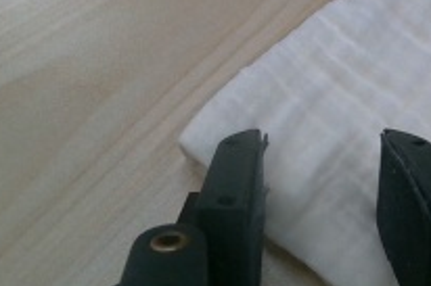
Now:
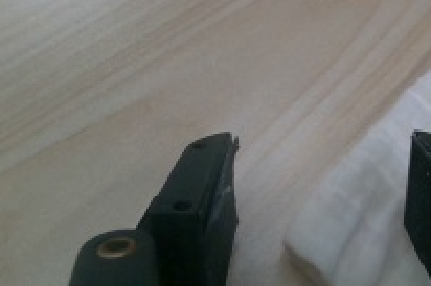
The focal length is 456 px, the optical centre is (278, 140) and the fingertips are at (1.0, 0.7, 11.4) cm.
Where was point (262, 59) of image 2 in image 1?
[171, 21]
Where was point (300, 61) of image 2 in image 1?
[209, 20]
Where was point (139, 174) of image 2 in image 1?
[38, 137]
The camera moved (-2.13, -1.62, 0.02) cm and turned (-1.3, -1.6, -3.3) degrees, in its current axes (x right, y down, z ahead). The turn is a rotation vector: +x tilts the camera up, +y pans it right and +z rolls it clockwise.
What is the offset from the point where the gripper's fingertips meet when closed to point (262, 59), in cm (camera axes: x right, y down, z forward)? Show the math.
In image 1: (171, 21)
Lens distortion: small
With the camera's turn undone = (171, 21) rotated by (1.3, 1.6, 3.3) degrees = (191, 5)
Parallax in x = 191 - 262 = -71 px
Pixels from centre = 191 - 278 = -87 px
Depth = (focal length * move right - pixels from centre * move ahead) / parallax = (456 * (-2.13) - (-87) * 0.02) / (-71) = (-971.28 - (-1.74)) / (-71) = -969.54 / (-71) = 13.7 cm
Right of the camera = (x - centre x) * depth / focal length = (262 - 278) * 13.7 / 456 = -0.5 cm
Down from the camera = (y - centre y) * depth / focal length = (59 - 140) * 13.7 / 456 = -2.4 cm
Offset = (right, down, depth) - fingertips = (-0.5, -2.4, 13.7) - (1.0, 0.7, 11.4) = (-1.5, -3.1, 2.3) cm
If I closed now, would that point be between the fingertips? no
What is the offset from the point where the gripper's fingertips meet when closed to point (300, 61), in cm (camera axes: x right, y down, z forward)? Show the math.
In image 1: (209, 20)
Lens distortion: small
With the camera's turn undone = (209, 20) rotated by (1.3, 1.6, 3.3) degrees = (229, 6)
Parallax in x = 229 - 300 = -71 px
Pixels from centre = 229 - 278 = -49 px
Depth = (focal length * move right - pixels from centre * move ahead) / parallax = (456 * (-2.13) - (-49) * 0.02) / (-71) = (-971.28 - (-0.98)) / (-71) = -970.3 / (-71) = 13.7 cm
Right of the camera = (x - centre x) * depth / focal length = (300 - 278) * 13.7 / 456 = 0.7 cm
Down from the camera = (y - centre y) * depth / focal length = (61 - 140) * 13.7 / 456 = -2.4 cm
Offset = (right, down, depth) - fingertips = (0.7, -2.4, 13.7) - (1.0, 0.7, 11.4) = (-0.3, -3.1, 2.3) cm
If I closed now, would that point be between the fingertips? no
